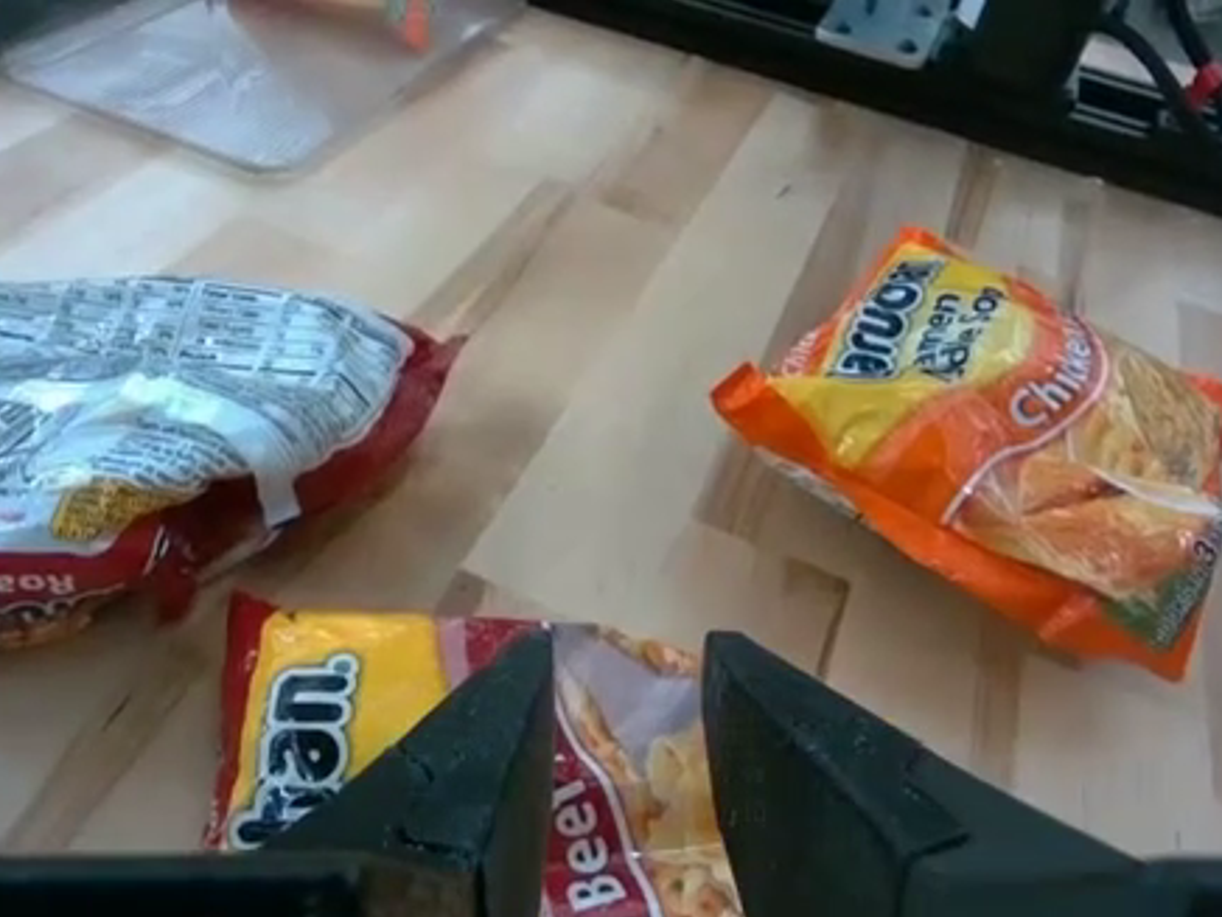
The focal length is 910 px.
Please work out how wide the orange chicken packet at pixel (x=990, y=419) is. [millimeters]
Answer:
It's about 108 mm across.
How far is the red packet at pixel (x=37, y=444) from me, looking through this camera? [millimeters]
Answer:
Roughly 170 mm.
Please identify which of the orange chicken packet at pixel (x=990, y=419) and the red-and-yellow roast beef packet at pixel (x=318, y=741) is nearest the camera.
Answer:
Closer: the red-and-yellow roast beef packet
